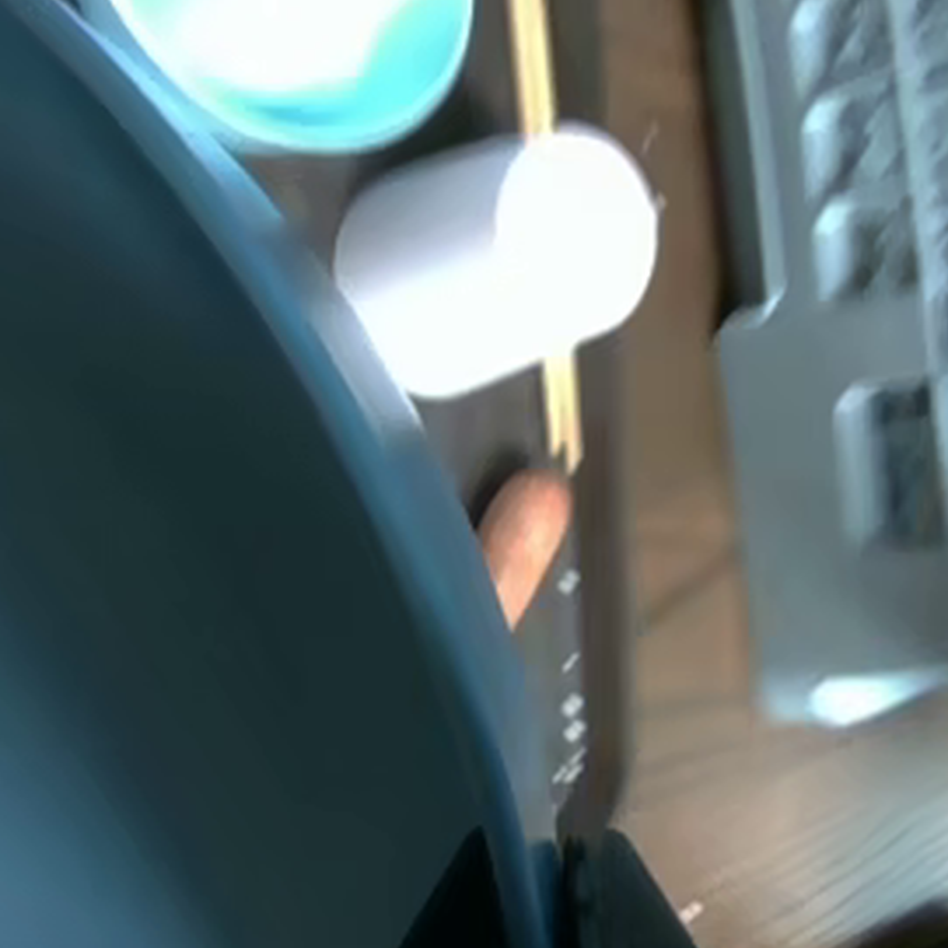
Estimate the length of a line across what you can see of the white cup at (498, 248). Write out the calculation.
Real size ≈ 6.6 cm
Opposite edges: (458, 152), (544, 359)
Size in pixels = sqrt((544 - 458)^2 + (359 - 152)^2) = 224 px
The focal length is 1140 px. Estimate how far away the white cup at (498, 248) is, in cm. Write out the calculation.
Distance = focal length * real size / size in pixels = 1140 * 6.6 / 224 = 33.6 cm
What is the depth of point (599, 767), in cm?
41.9
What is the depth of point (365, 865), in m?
0.11
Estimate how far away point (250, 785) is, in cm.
12.0
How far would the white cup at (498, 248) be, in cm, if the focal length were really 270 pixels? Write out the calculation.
Distance = focal length * real size / size in pixels = 270 * 6.6 / 224 = 8.0 cm
